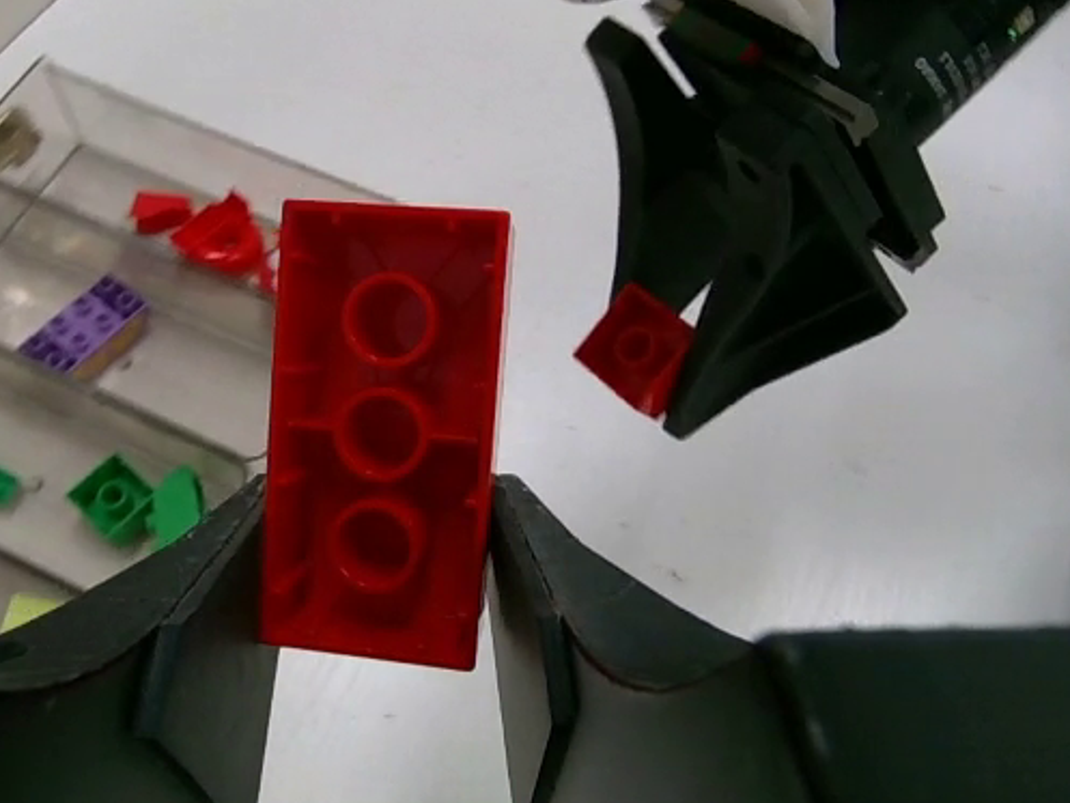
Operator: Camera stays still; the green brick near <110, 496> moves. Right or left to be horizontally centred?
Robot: right
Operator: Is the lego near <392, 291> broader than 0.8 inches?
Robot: yes
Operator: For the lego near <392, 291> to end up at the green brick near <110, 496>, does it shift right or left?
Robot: left
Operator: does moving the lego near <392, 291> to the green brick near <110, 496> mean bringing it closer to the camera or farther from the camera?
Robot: farther
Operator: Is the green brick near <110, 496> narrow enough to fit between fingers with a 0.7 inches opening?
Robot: no
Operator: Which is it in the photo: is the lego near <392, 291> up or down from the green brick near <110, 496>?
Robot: up
